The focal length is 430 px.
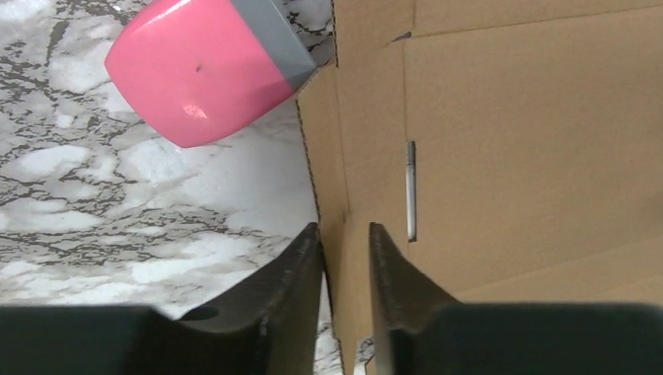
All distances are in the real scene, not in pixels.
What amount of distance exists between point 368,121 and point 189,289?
101 millimetres

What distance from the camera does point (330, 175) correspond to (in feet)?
0.483

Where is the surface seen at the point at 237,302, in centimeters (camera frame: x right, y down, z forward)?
(-1.7, 2.1, 8.2)

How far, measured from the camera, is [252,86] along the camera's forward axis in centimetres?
12.9

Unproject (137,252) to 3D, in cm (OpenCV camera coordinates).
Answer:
(-7.4, 2.5, 17.0)

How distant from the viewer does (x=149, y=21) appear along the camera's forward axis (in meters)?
0.117

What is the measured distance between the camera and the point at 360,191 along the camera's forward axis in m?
0.168

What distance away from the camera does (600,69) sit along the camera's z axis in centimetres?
16.9

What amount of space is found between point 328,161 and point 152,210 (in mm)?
70

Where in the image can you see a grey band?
(261, 17)

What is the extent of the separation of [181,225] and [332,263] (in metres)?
0.063

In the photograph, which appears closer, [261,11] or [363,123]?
[261,11]

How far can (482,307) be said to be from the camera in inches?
1.31

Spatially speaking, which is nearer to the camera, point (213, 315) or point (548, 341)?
point (548, 341)

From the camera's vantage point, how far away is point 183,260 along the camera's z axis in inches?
6.89

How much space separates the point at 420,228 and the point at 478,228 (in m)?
0.030

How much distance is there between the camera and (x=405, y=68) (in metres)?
0.151

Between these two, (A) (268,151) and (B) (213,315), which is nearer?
(B) (213,315)
